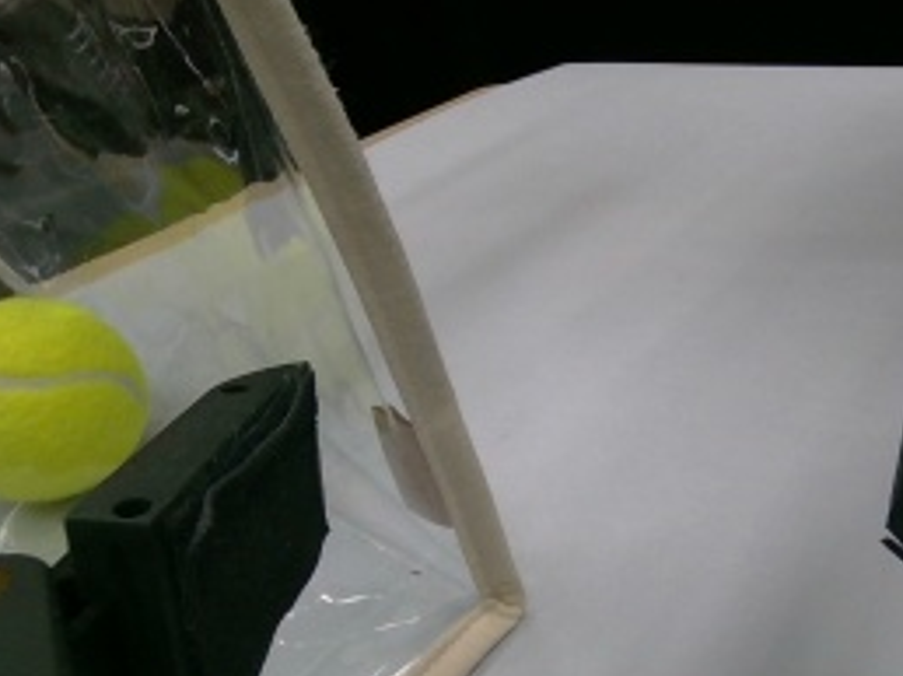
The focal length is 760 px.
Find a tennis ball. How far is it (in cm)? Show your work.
Location: (29, 394)
Endpoints: (26, 299), (26, 499)
Size in pixels = 499 - 299 = 200 px
Actual size ≈ 6.1 cm
Distance = focal length × actual size / size in pixels = 760 × 6.1 / 200 = 23.2 cm
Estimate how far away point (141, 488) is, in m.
0.074
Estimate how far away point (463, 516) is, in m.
0.178
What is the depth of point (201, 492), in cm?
7.5
